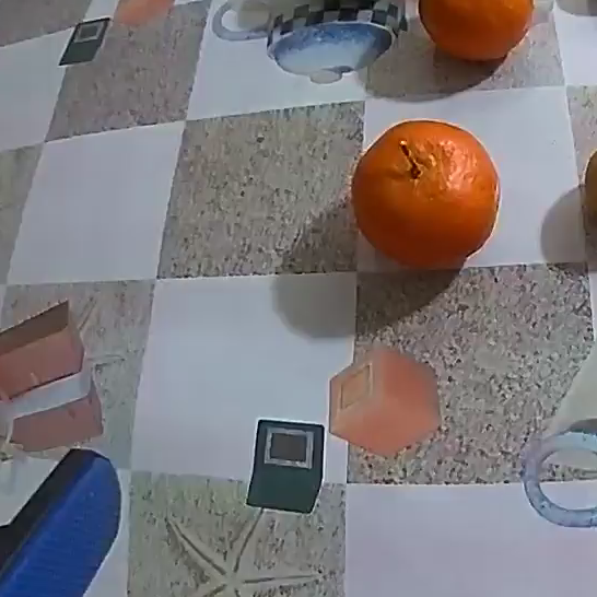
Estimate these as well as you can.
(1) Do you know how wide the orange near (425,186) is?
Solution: approx. 3.9 cm
